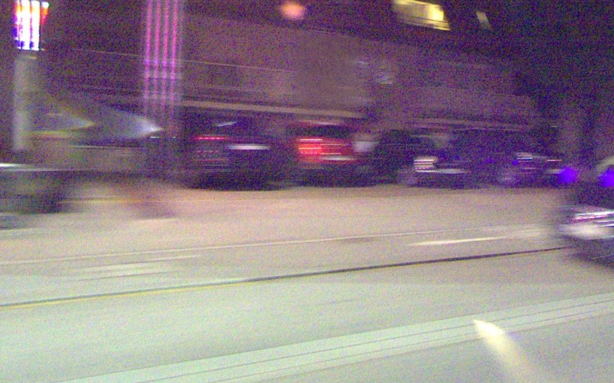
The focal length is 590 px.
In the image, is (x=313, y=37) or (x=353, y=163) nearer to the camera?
(x=353, y=163)

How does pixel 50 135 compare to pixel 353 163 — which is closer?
pixel 50 135

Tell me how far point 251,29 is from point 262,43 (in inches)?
24.7

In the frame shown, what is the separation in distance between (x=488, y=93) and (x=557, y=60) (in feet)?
18.6

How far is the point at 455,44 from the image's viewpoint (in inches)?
948

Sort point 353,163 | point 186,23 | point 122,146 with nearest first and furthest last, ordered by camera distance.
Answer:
point 353,163 → point 122,146 → point 186,23

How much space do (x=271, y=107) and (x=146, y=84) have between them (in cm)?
406

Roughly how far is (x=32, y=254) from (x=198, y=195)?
4501mm

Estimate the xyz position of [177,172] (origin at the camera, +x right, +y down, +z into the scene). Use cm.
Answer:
(-268, -42, 1300)

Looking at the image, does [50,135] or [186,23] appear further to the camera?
[186,23]

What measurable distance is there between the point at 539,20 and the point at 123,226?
56.3 ft

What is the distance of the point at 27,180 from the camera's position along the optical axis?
8216 mm

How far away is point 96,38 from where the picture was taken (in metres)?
23.6

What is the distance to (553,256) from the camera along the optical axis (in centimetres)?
725

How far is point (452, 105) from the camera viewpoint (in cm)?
2313

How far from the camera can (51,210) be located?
9.23 metres

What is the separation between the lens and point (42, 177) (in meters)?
9.10

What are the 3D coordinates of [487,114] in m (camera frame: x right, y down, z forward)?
(7.58, -3.10, 23.99)

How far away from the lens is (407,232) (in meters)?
8.39

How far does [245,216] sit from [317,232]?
1.39 meters

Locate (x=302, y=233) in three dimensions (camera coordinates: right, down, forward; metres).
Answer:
(-0.04, 0.55, 8.26)

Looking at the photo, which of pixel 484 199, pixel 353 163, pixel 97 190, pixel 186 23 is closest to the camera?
pixel 97 190

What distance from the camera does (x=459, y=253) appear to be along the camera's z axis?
23.6ft
